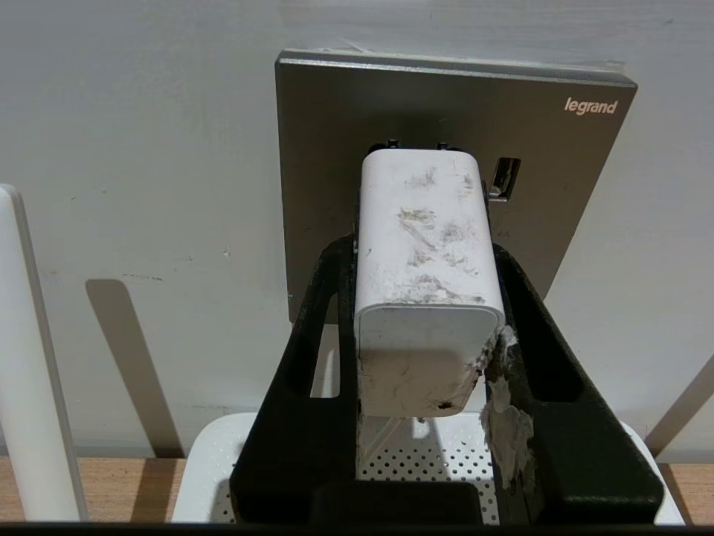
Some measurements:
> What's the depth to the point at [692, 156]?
It's about 0.138 m away.
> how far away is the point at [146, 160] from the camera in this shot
About 0.139 m.
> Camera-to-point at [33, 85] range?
That's 0.126 m.
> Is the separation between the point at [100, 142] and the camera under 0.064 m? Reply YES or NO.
NO
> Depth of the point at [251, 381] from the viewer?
0.207 m, roughly.
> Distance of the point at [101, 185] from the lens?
Its depth is about 0.145 m.
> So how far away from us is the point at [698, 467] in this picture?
Close to 0.248 m.
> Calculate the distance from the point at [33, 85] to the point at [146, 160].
0.031 m or so.
